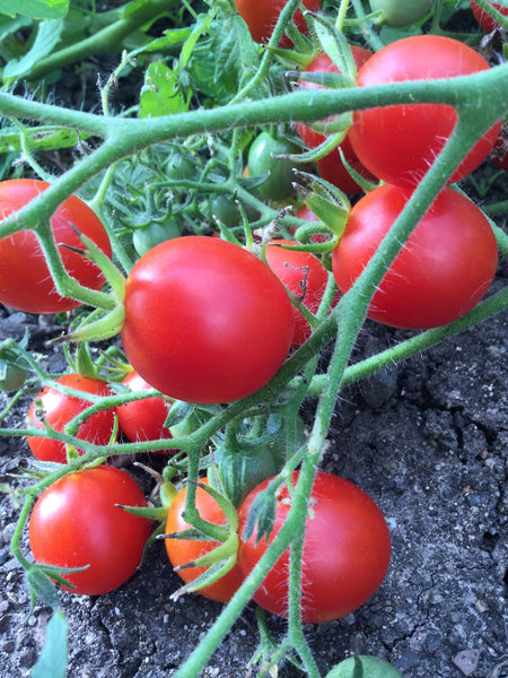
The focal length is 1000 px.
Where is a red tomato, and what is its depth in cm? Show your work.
Pixel: (206, 321)
Opposite edges: (131, 274), (280, 364)
Size in the image = √((280 − 131)² + (364 − 274)²) = 174 px
Actual size ≈ 3.4 cm
Distance = focal length × actual size ÷ size in the image = 1000 × 3.4 ÷ 174 = 19.5 cm
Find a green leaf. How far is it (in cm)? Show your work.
Pixel: (161, 92)
Opposite edges: (157, 61), (165, 114)
Size in the image = √((165 − 157)² + (114 − 61)²) = 54 px
Actual size ≈ 1.4 cm
Distance = focal length × actual size ÷ size in the image = 1000 × 1.4 ÷ 54 = 25.9 cm
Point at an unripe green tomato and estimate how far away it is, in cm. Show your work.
Pixel: (272, 166)
Opposite edges: (266, 132), (278, 199)
Size in the image = √((278 − 266)² + (199 − 132)²) = 68 px
Actual size ≈ 1.8 cm
Distance = focal length × actual size ÷ size in the image = 1000 × 1.8 ÷ 68 = 26.5 cm
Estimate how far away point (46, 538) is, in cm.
22.8
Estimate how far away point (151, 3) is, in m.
0.318
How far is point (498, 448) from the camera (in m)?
0.247
